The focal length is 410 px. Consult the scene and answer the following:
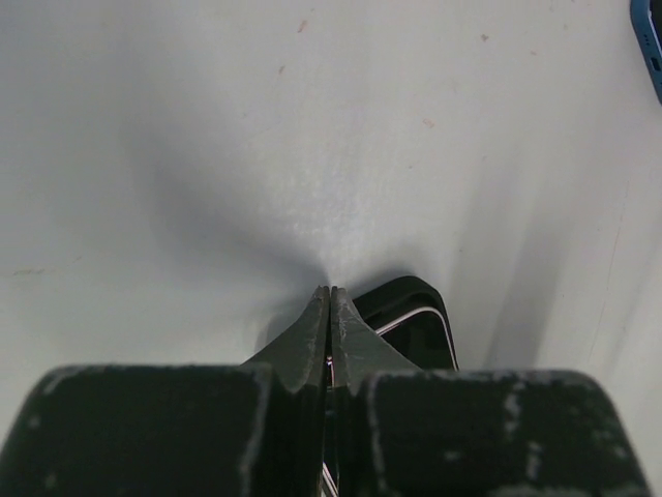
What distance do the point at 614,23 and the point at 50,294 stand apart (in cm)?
24.0

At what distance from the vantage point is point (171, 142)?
119 mm

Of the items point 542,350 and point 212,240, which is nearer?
point 212,240

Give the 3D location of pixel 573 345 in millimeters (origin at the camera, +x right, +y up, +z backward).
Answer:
(142, -55, -237)

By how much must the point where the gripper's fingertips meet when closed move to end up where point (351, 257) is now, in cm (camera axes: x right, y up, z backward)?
(0.8, 1.6, -0.7)

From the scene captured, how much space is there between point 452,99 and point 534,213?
0.07m

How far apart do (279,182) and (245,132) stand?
0.02 m

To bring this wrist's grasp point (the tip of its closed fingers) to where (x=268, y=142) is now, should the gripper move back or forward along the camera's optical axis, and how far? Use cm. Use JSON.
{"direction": "back", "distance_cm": 1.9}

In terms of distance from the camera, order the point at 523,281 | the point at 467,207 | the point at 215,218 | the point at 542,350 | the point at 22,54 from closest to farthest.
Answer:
the point at 22,54 → the point at 215,218 → the point at 467,207 → the point at 523,281 → the point at 542,350

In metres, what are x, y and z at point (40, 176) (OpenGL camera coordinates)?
(-0.080, 0.021, -0.109)

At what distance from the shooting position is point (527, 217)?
0.19 m

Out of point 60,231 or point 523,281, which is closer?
point 60,231

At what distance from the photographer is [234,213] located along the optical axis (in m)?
0.13

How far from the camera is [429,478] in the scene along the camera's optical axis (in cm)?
2.9

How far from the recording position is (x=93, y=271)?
12.2 centimetres

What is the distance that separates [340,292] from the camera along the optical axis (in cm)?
14.0

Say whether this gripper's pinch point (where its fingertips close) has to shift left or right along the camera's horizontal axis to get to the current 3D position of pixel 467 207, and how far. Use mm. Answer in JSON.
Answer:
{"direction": "right", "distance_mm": 58}

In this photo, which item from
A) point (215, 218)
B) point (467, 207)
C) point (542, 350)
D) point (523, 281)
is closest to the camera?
point (215, 218)

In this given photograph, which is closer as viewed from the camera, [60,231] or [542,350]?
[60,231]

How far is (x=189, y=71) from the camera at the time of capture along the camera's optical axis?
0.12 m

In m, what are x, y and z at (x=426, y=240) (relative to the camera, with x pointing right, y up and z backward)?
(0.038, 0.005, -0.169)

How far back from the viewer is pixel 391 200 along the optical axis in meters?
0.16

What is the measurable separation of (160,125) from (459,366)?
170mm

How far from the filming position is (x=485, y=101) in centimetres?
16.0

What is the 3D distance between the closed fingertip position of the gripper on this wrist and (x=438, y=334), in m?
0.05

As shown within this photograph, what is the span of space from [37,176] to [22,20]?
1.49 inches

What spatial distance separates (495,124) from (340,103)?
7.0 centimetres
